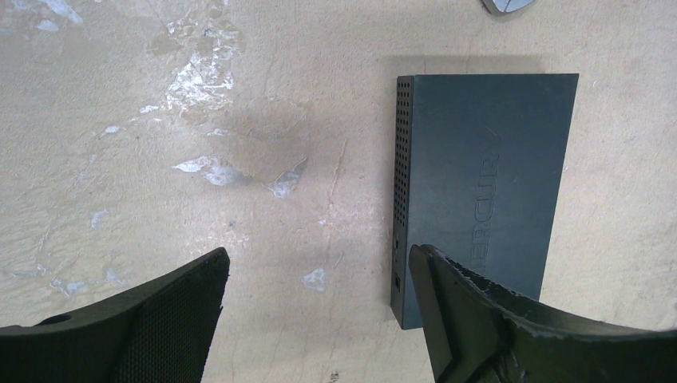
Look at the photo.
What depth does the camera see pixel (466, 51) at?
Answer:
201 mm.
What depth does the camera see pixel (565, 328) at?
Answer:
63 mm.
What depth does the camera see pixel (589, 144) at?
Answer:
235 mm.
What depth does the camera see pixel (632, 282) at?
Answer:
282 mm.
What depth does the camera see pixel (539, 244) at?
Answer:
221 mm.
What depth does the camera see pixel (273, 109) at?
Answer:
192 mm.
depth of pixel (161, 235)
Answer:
202 mm.
